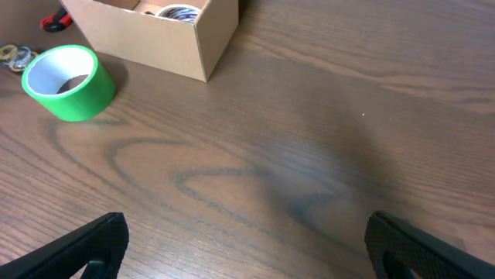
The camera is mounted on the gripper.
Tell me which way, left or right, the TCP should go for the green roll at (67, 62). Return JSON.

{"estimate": "left"}

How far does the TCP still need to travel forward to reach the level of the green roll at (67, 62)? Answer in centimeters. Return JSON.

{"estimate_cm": 27.9}

